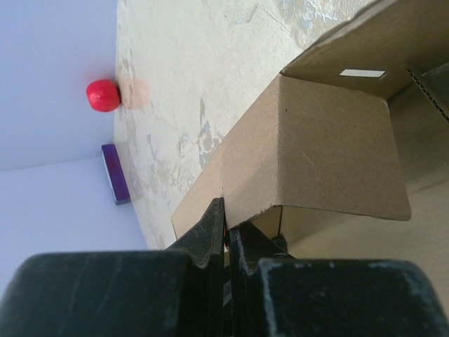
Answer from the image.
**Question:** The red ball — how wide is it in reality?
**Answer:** Approx. 6.9 centimeters.

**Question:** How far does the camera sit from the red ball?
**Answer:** Approx. 63.5 centimeters.

